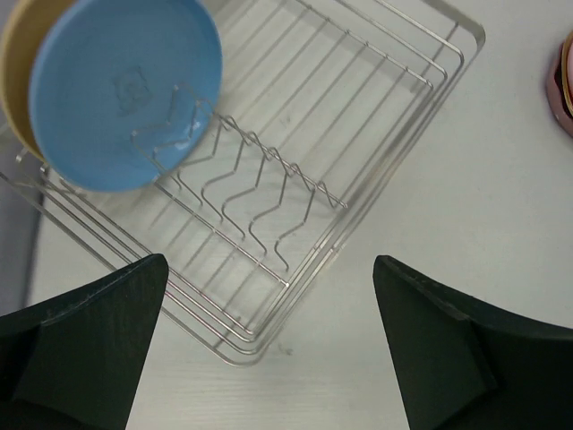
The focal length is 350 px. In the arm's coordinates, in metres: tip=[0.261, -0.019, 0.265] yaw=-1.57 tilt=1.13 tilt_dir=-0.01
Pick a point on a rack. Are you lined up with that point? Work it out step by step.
Rack: at (358, 125)
Where the gripper would land if lowered straight down: (271, 291)
Gap right in the picture ≈ 0.105 m
Gap up in the picture ≈ 0.201 m
Picture right, in the arm's axes = (cos(yaw), sin(yaw)) = (cos(-1.57), sin(-1.57)) = (0.001, -1.000)
Picture up, in the arm's axes = (-sin(yaw), cos(yaw)) = (1.000, 0.001)
Move = gap right × picture right + gap up × picture up = 0.105 × (0.001, -1.000) + 0.201 × (1.000, 0.001) = (0.201, -0.105) m
Goal = tip + move = (0.261, -0.019) + (0.201, -0.105) = (0.462, -0.124) m
Distance to move = √(0.201² + (-0.105)²) = 0.227 m
Lined up (within 0.02 m)? 0.227 ≥ 0.02, so no
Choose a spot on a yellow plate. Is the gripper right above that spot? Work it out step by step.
Yellow plate: at (16, 81)
Where the gripper would land if lowered straight down: (271, 291)
Gap right in the picture ≈ -0.181 m
Gap up in the picture ≈ 0.134 m
Picture right, in the arm's axes = (cos(yaw), sin(yaw)) = (cos(-1.57), sin(-1.57)) = (0.001, -1.000)
Picture up, in the arm's axes = (-sin(yaw), cos(yaw)) = (1.000, 0.001)
Move = gap right × picture right + gap up × picture up = -0.181 × (0.001, -1.000) + 0.134 × (1.000, 0.001) = (0.134, 0.181) m
Goal = tip + move = (0.261, -0.019) + (0.134, 0.181) = (0.395, 0.162) m
Distance to move = √(0.134² + 0.181²) = 0.225 m
Lined up (within 0.02 m)? 0.225 ≥ 0.02, so no
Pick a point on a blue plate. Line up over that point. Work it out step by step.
Blue plate: at (126, 90)
Where the gripper would land if lowered straight down: (271, 291)
Gap right in the picture ≈ -0.136 m
Gap up in the picture ≈ 0.175 m
Picture right, in the arm's axes = (cos(yaw), sin(yaw)) = (cos(-1.57), sin(-1.57)) = (0.001, -1.000)
Picture up, in the arm's axes = (-sin(yaw), cos(yaw)) = (1.000, 0.001)
Move = gap right × picture right + gap up × picture up = -0.136 × (0.001, -1.000) + 0.175 × (1.000, 0.001) = (0.175, 0.136) m
Goal = tip + move = (0.261, -0.019) + (0.175, 0.136) = (0.436, 0.117) m
Distance to move = √(0.175² + 0.136²) = 0.222 m
Already lined up (within 0.02 m)? 0.222 ≥ 0.02, so no
